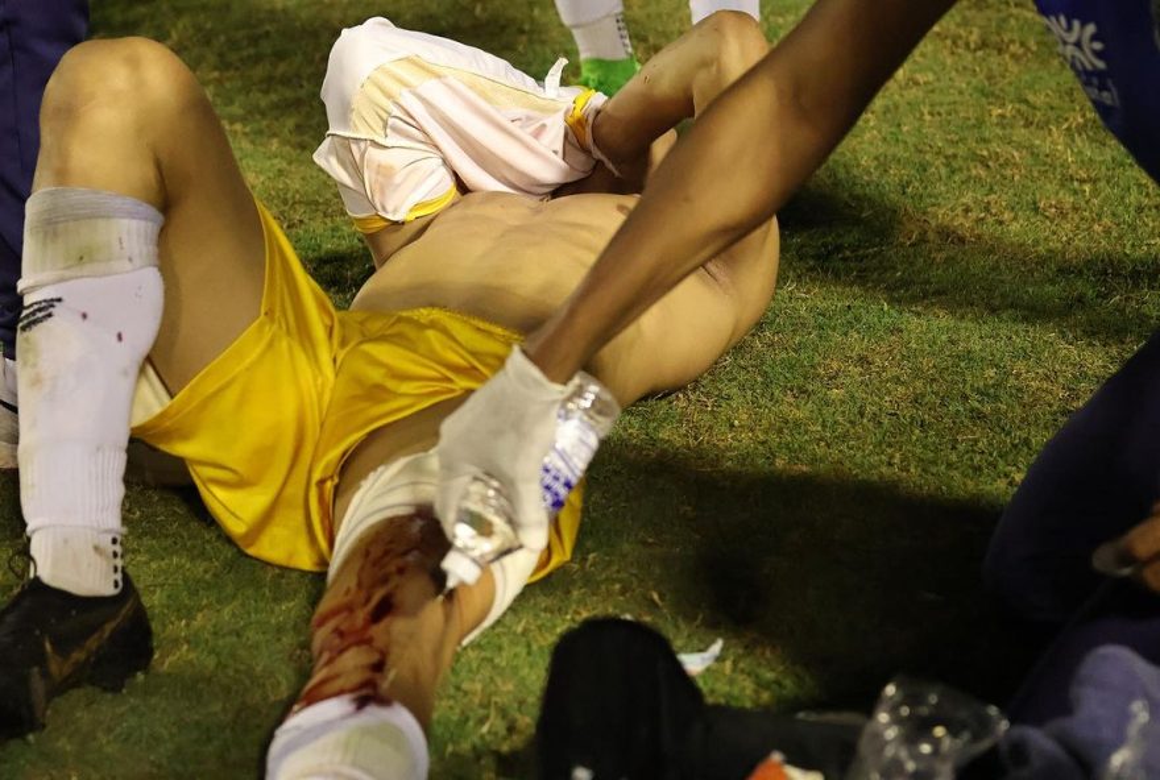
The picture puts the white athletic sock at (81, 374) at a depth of 1.97 meters.
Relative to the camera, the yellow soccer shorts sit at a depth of 2.14 meters.
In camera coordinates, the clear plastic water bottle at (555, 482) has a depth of 1.80 meters.
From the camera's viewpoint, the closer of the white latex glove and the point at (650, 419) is the white latex glove.
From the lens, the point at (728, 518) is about 2.22 meters away.
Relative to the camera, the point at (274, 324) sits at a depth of 2.14 meters.
